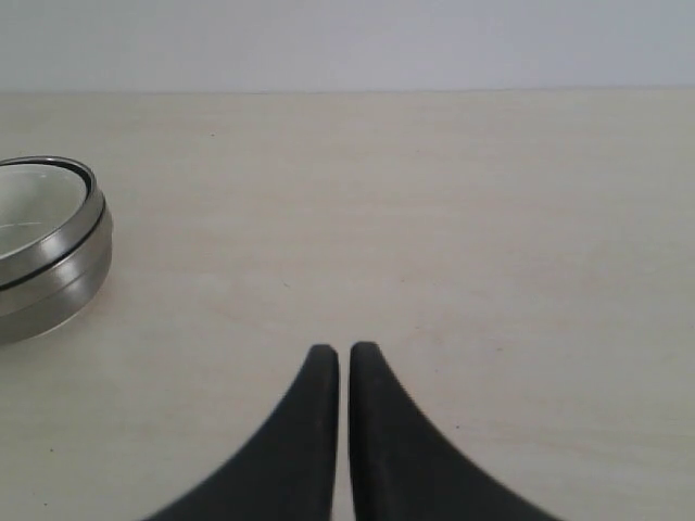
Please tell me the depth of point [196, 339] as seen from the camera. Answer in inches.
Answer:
13.9 inches
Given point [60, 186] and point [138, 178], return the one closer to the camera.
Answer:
point [60, 186]
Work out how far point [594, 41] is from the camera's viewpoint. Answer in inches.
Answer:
23.4 inches
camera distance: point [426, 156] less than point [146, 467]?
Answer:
nope
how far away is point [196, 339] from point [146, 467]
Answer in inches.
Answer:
3.5 inches
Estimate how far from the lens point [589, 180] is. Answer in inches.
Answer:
18.8 inches
